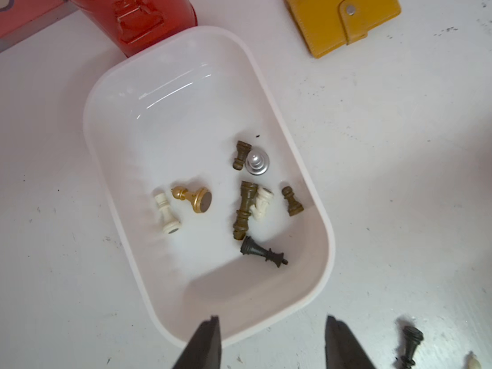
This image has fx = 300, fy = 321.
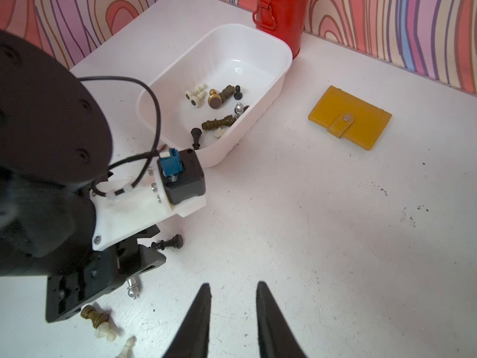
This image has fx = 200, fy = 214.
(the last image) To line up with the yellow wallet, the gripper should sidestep right.
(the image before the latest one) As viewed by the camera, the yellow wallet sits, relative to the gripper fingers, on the right.
